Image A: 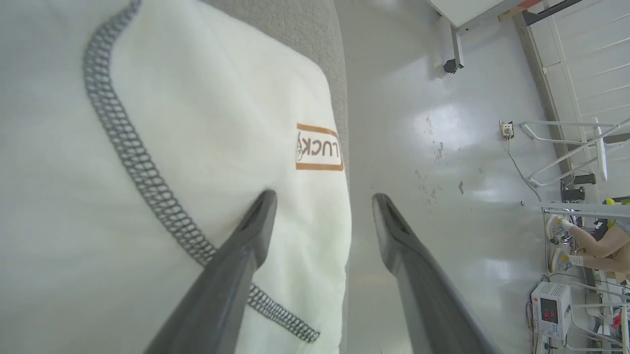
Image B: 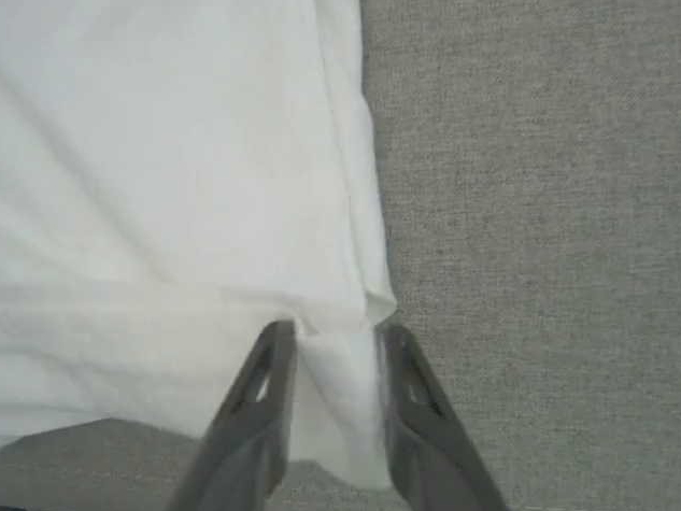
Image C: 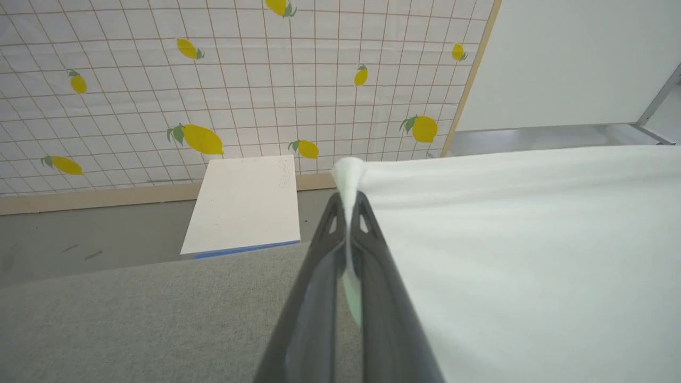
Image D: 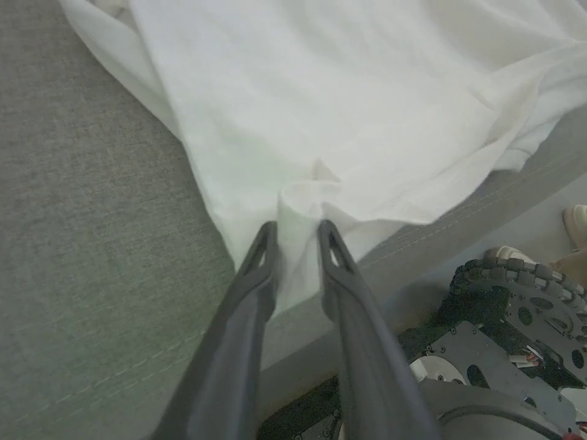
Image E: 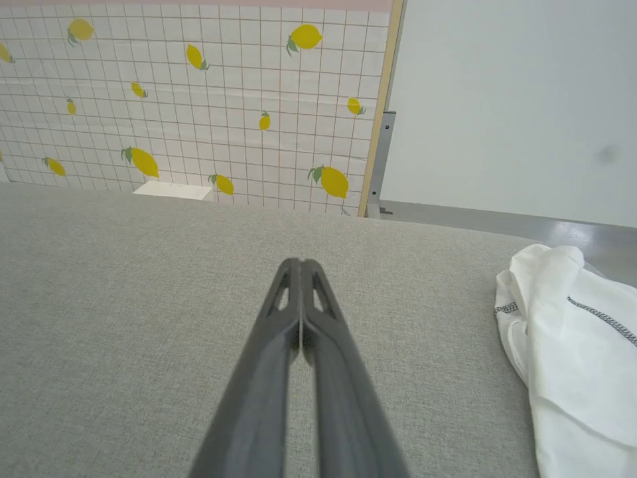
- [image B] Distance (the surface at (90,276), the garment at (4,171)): 4.6 centimetres
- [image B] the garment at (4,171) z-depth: 16.1 centimetres
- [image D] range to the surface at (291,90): 15.4 centimetres
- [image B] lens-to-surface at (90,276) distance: 15.2 centimetres
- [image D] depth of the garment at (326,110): 15.9 centimetres
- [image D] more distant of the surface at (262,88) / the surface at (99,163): the surface at (262,88)
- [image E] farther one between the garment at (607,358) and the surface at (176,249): the surface at (176,249)
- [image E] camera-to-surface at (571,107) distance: 92.8 centimetres
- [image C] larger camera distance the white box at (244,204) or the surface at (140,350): the white box at (244,204)
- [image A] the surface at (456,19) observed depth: 95.5 centimetres
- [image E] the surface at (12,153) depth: 101.5 centimetres
